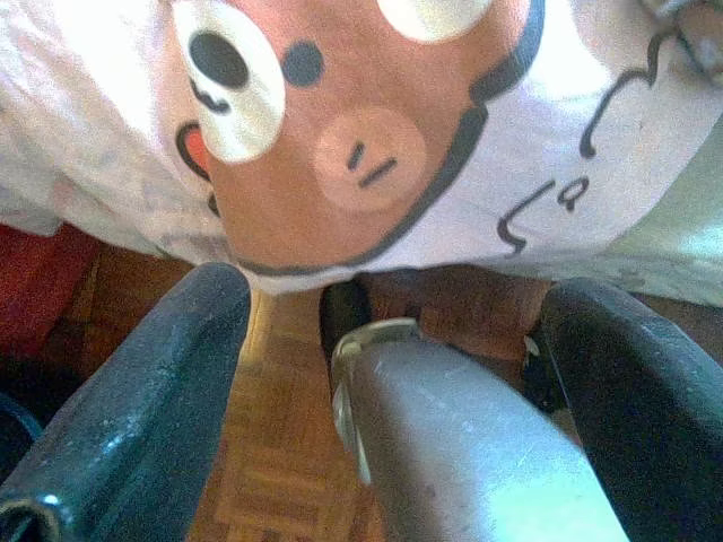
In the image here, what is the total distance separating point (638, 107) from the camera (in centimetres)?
16.7

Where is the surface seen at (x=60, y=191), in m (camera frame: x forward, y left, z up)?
(0.249, 0.168, 0.044)

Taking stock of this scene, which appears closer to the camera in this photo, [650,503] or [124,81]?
[650,503]

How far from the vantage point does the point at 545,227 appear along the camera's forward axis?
8.10 inches

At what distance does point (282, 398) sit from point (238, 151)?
533mm

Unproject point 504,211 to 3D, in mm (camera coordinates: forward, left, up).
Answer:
(198, -62, 26)

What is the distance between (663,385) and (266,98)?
14.4cm

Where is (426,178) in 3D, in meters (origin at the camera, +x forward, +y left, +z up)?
(0.182, -0.025, 0.037)

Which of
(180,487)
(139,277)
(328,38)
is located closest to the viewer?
(180,487)

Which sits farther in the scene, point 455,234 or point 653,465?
point 455,234

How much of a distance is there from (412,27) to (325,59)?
3.0cm

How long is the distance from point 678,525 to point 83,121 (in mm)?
224

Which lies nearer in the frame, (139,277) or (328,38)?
(328,38)

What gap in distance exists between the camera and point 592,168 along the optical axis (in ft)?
0.595

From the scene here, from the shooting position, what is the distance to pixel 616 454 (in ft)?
0.248

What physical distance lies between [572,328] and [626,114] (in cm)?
11.8

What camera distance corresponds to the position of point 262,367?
64.5cm

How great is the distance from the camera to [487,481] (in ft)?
0.429

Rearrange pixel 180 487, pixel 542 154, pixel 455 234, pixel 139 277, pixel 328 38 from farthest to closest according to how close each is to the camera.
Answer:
pixel 139 277 → pixel 455 234 → pixel 542 154 → pixel 328 38 → pixel 180 487

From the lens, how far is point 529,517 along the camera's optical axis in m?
0.119

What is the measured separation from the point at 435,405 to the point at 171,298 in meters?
0.123

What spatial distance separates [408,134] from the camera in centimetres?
16.5

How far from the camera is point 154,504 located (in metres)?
0.061
